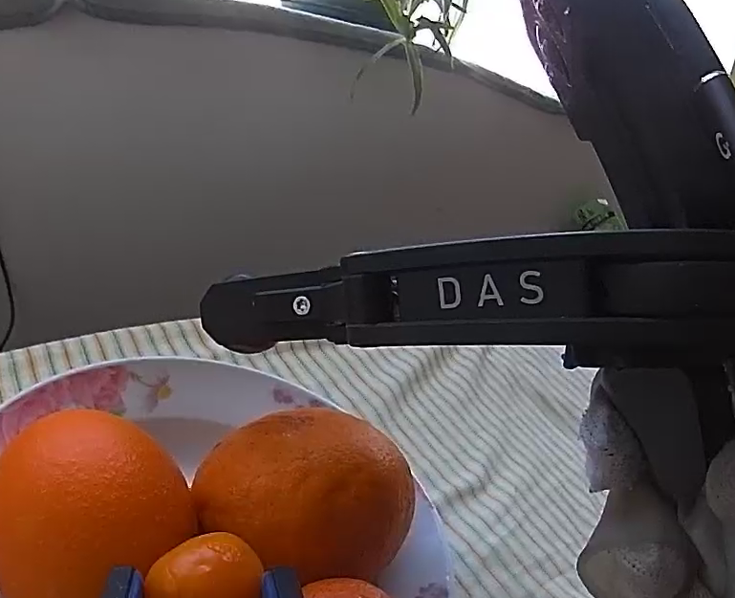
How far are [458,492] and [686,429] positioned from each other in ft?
0.570

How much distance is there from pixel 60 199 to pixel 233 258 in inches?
7.03

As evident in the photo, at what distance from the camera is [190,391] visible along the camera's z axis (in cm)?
23.3

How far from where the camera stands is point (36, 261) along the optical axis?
424 millimetres

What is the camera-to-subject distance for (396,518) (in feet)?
0.545

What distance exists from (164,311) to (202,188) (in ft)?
0.406

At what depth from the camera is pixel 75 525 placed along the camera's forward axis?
0.393 ft

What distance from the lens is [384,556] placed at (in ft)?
0.537

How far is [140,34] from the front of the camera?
15.56 inches

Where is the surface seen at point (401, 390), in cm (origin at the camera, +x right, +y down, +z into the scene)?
(2.0, 5.0, 32.7)

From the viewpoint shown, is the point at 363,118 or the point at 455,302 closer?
the point at 455,302

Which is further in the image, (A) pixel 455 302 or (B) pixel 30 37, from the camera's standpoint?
(B) pixel 30 37

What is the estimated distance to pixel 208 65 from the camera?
44.2 cm

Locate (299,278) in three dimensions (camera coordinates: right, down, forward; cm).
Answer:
(-1.7, -0.5, 15.0)

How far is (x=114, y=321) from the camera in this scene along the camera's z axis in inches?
19.69

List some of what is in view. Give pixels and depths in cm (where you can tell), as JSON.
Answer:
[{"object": "small orange fruit", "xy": [203, 588], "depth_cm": 10.4}, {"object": "floral plate", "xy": [62, 395]}]

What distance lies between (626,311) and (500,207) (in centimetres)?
68.6

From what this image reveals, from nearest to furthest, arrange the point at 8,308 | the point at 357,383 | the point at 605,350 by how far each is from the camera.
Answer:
the point at 605,350 < the point at 357,383 < the point at 8,308
